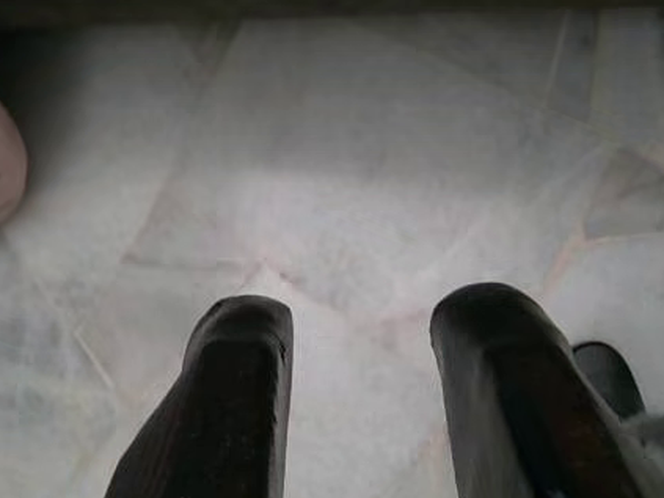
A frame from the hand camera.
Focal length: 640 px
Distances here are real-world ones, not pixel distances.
What distance is there between point (430, 233) and point (339, 459)?

about 9.5 in

Estimate how far from the lens point (339, 459) is.

about 24.5 in

What's the z-distance of point (138, 336) from the camera?

about 26.3 in

camera to point (404, 43) distance pls

about 26.2 in

Could you estimate how far point (430, 233) is from the camera?

about 25.1 in

Work out how far point (247, 33) is from point (482, 274).

about 14.0 in

